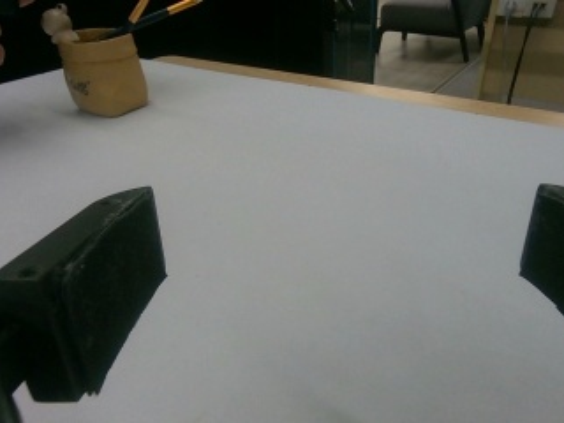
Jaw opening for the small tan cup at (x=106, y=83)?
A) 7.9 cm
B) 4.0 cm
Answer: A
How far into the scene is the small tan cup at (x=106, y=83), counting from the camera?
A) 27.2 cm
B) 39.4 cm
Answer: B
